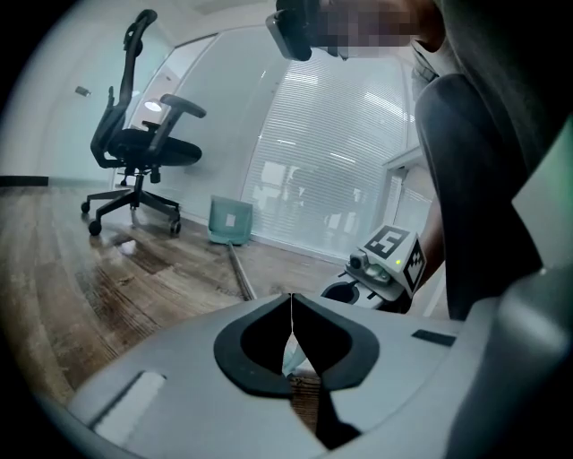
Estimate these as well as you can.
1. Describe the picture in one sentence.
A fisheye view past a gripper's black fingertips shows a crouching person with a second gripper device, a teal dustpan-like item on a wood-look floor, and a black office chair by a glass wall with blinds.
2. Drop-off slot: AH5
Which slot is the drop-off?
The drop-off slot is AH5.
3. Along the viewing direction, how far away is the teal dustpan at pixel (231, 221)? Round it. Answer in a sentence.
It's roughly 72cm from the lens.
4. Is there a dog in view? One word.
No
5. Camera-to-spot at (184, 138) range? Round it. Tell me briefly.
About 83cm from the camera.
6. Of the spot at (373, 307) and the spot at (235, 117), which sits deeper in the scene? Answer in a sentence.
That's the spot at (235, 117).
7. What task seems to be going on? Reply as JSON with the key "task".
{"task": "sweeping the floor"}
